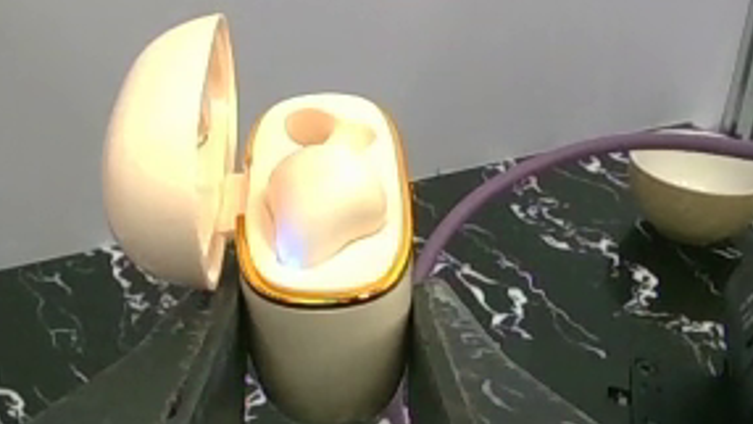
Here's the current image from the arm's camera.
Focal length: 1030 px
* **distance from camera to the earbud located at <325, 196> (inches):** 5
* **the cream charging case located at <330, 319> depth value (inches):** 5
